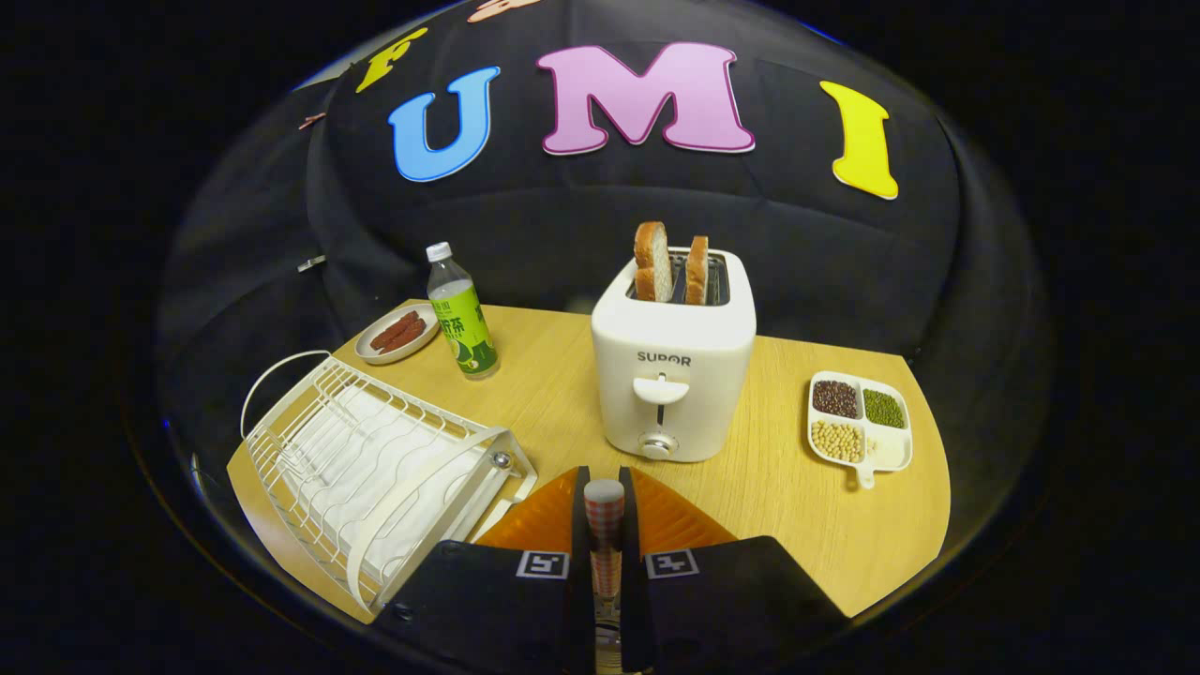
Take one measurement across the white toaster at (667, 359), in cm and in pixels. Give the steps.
Real size ≈ 11.4 cm
Opposite edges: (597, 368), (752, 350)
Apparent size = sqrt((752 - 597)^2 + (368 - 350)^2) = 156 px
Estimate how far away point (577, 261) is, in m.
0.544
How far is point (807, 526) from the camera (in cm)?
18.7
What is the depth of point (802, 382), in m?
0.342
